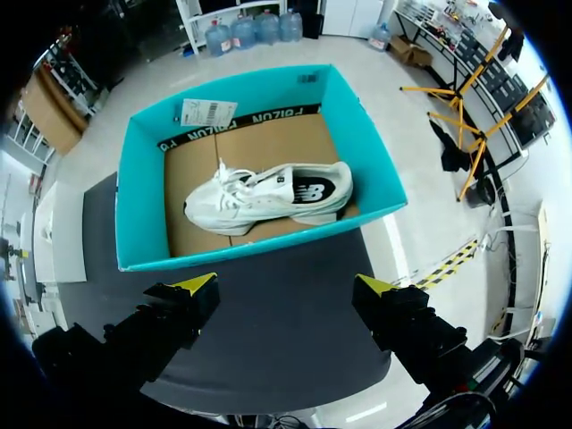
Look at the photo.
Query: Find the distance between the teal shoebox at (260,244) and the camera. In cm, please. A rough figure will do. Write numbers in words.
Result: nineteen centimetres
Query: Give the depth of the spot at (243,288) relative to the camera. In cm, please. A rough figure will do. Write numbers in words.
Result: thirty-two centimetres
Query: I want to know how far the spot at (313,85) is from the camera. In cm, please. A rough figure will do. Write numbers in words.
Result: thirty-one centimetres
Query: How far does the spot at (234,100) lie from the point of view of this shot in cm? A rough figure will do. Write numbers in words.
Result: thirty-one centimetres
